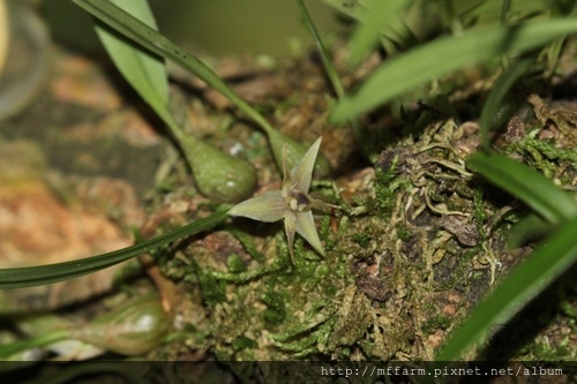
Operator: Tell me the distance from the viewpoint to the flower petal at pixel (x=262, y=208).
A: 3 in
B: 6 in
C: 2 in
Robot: B
